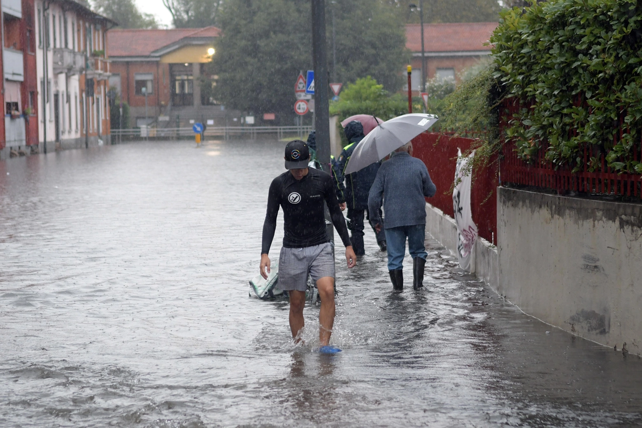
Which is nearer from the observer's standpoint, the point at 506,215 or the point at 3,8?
the point at 506,215

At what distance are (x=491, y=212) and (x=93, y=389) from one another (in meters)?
5.06

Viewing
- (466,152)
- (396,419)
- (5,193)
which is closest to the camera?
(396,419)

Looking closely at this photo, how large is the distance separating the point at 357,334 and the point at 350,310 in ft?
3.23

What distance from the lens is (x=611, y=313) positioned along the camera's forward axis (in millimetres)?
6512

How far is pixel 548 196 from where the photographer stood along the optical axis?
7.46m

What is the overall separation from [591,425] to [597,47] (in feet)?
8.94

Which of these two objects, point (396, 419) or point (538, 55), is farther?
point (538, 55)

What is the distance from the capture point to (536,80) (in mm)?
7562

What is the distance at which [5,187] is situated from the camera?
23047 millimetres

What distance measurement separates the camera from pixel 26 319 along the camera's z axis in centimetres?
793

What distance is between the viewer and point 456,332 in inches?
287

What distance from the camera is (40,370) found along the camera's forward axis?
622 cm

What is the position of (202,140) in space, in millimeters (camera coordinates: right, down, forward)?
(-8372, -5169, 67750)

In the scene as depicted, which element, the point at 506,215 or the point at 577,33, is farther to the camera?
the point at 506,215

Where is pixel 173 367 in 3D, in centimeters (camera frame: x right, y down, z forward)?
(-97, 101, 631)

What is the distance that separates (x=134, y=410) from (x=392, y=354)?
2.01 metres

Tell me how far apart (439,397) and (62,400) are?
2174mm

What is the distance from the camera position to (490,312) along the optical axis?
8.06m

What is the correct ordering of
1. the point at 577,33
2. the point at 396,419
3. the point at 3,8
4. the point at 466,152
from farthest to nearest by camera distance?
the point at 3,8 > the point at 466,152 > the point at 577,33 > the point at 396,419

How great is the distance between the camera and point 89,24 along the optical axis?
63.3 metres

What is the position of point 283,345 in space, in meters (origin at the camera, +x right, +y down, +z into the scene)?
(-0.27, 0.95, 6.94)

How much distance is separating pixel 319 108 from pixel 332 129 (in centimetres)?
2775
